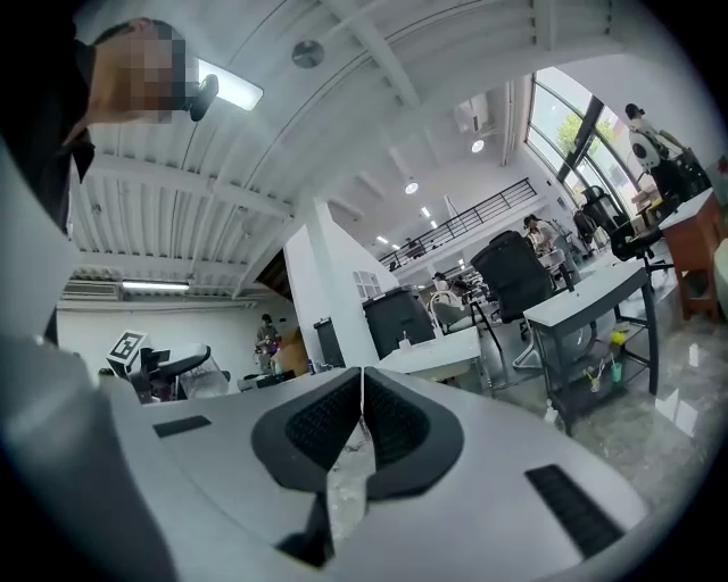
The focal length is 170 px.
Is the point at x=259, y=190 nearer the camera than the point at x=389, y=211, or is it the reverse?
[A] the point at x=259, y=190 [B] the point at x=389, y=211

[A]

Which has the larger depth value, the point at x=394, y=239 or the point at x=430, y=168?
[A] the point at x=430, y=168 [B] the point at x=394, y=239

[B]

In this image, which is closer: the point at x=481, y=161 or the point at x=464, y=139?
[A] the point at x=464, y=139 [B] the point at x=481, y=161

[A]

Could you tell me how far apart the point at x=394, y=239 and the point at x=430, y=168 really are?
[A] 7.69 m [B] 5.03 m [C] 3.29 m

[C]

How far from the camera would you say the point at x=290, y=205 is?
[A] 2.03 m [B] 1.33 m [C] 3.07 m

[A]

